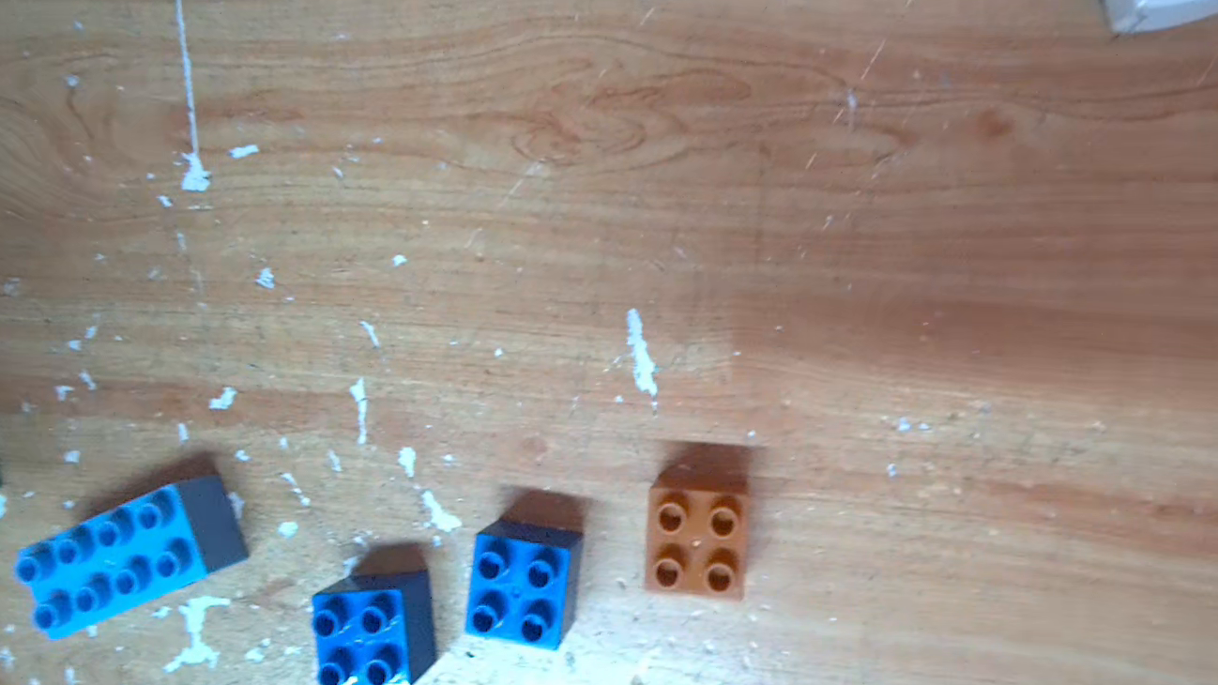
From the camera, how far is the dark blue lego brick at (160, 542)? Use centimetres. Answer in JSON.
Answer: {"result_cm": 21.4}
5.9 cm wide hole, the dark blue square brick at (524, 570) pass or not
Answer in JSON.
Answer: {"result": true}
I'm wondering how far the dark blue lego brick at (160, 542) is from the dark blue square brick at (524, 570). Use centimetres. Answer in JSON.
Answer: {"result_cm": 12.7}
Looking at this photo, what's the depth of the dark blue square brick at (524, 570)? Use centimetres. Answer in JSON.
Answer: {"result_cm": 20.1}
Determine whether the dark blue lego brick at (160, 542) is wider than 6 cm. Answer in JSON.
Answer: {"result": false}
